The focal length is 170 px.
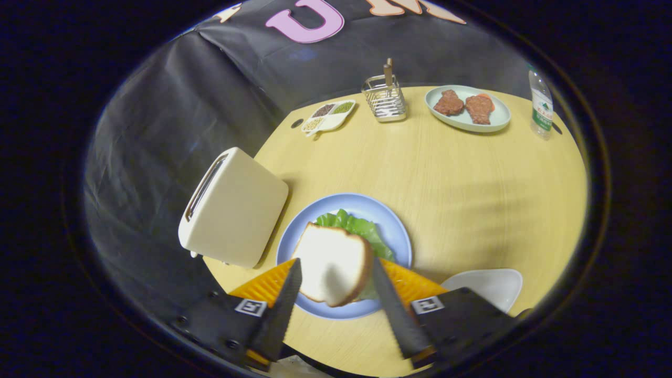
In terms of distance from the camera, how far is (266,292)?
0.08m

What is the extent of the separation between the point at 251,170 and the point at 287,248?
0.17 metres

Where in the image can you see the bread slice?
(332, 265)

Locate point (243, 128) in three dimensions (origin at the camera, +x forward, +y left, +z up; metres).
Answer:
(0.666, 0.463, 0.364)

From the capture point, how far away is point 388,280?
4.05 inches

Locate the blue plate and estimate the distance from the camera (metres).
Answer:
(399,231), 0.211 metres

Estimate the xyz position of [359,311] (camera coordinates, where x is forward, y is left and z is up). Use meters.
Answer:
(0.168, -0.024, -0.165)

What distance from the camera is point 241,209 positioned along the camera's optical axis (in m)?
0.27

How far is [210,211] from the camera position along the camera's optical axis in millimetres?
218

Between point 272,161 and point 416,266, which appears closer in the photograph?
point 416,266

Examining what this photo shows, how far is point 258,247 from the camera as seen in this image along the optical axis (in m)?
0.30

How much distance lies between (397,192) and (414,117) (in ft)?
0.73

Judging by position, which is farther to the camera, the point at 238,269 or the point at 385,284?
the point at 238,269

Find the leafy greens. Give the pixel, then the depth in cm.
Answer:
[362,228], 22.9 cm

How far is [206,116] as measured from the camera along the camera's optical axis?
1.655 ft

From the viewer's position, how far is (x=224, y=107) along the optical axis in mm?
557

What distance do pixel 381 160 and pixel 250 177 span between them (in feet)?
0.80

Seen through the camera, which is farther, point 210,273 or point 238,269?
point 210,273

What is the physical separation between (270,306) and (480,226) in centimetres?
25.0

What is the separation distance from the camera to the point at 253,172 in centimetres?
28.6
